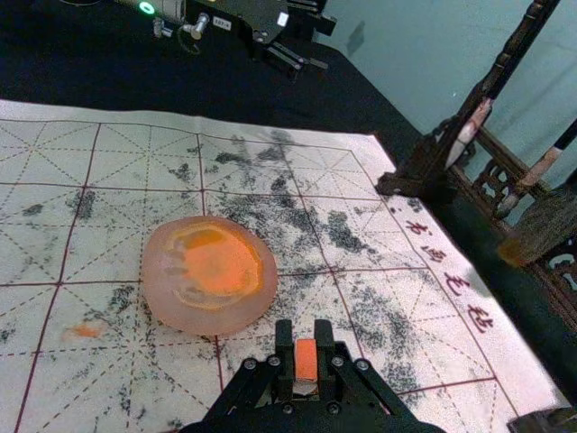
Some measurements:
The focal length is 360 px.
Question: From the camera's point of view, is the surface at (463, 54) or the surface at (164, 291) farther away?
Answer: The surface at (463, 54)

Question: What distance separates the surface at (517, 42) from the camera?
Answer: ~292 mm

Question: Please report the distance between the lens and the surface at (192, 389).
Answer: ~204 mm

